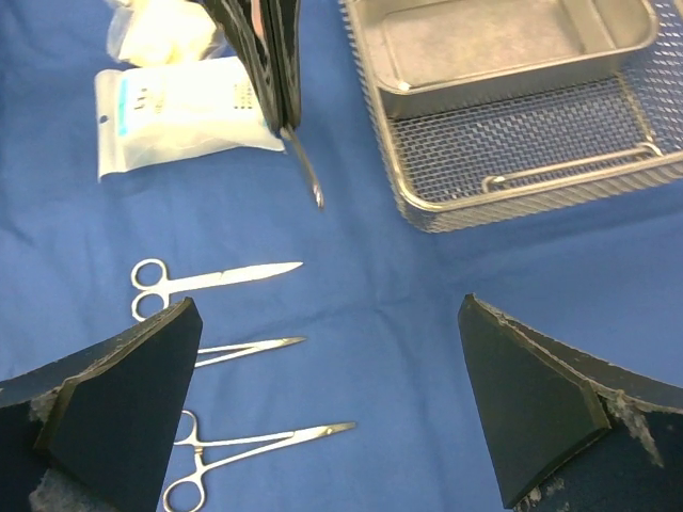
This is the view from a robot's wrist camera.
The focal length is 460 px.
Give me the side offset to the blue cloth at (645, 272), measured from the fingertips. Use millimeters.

right 241mm

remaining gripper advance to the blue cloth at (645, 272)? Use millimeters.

132mm

